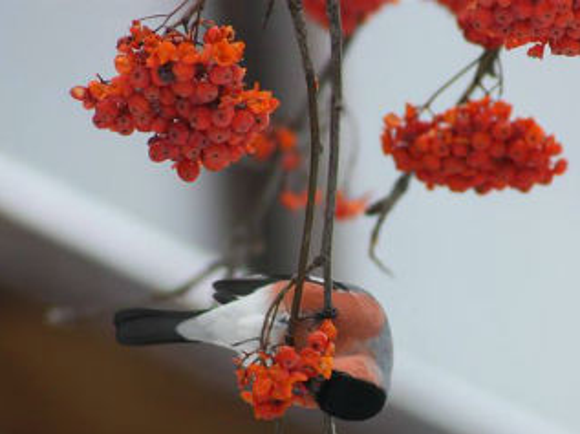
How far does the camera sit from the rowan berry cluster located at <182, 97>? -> Close to 892 millimeters.
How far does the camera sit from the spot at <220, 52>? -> Close to 886 millimeters.
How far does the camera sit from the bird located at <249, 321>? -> Close to 1029 millimeters.
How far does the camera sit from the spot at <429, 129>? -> Close to 1054 millimeters.
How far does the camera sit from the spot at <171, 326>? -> Close to 1082 millimeters.
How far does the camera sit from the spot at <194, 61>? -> Close to 884 millimeters.
